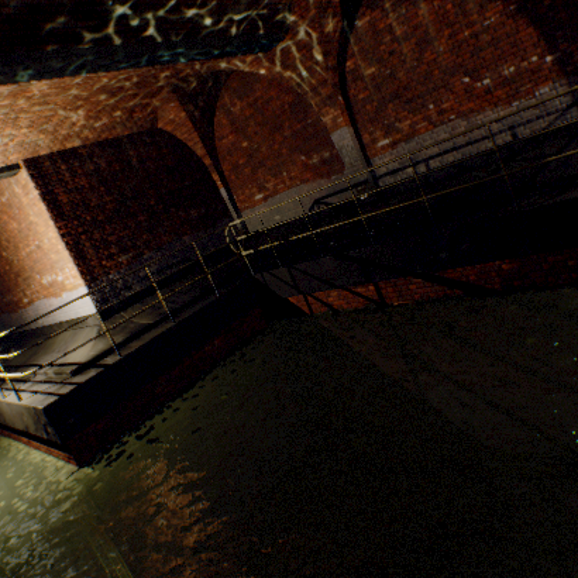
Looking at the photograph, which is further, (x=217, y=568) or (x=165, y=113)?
(x=165, y=113)

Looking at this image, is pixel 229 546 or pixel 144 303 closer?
pixel 229 546

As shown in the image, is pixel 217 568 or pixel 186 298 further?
pixel 186 298

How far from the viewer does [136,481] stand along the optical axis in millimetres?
8315

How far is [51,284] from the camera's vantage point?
452 inches

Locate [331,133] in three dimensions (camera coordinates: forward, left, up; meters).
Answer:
(9.95, -0.97, 3.60)

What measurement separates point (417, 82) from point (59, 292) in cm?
972

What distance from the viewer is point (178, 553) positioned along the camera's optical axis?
8727mm

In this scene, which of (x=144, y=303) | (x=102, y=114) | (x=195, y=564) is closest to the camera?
(x=195, y=564)

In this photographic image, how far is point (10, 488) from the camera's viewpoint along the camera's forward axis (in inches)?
591

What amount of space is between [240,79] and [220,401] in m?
7.84

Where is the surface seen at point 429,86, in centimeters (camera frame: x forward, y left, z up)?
(842, -271, 397)

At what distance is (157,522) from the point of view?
27.9 feet

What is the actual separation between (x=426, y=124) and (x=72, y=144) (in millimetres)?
7948

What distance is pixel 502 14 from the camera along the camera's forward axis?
7182mm

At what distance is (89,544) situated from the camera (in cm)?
1000

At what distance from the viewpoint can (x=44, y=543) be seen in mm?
12736

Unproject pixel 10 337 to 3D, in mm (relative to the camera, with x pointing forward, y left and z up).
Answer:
(16015, 9861, -1600)

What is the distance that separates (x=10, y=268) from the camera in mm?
13091

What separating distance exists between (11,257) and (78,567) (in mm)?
8004

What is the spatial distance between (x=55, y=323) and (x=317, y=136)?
866cm

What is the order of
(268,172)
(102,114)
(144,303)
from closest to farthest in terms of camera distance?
(102,114) → (144,303) → (268,172)

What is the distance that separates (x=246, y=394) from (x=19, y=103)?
23.5ft
